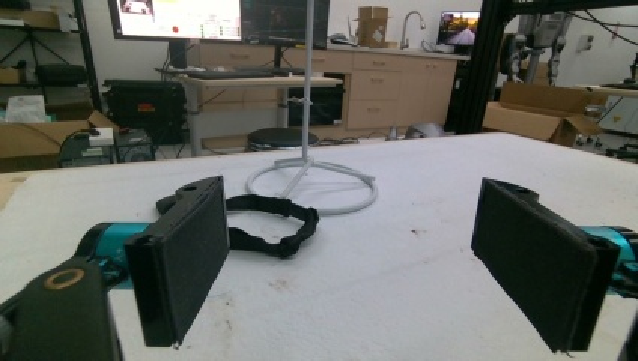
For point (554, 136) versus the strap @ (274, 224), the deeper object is point (554, 136).
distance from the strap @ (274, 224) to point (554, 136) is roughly 2021 mm
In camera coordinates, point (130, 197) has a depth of 299 mm.
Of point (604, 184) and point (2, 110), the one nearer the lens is point (604, 184).
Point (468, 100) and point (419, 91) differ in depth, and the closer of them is point (468, 100).
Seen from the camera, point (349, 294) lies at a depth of 197 mm.
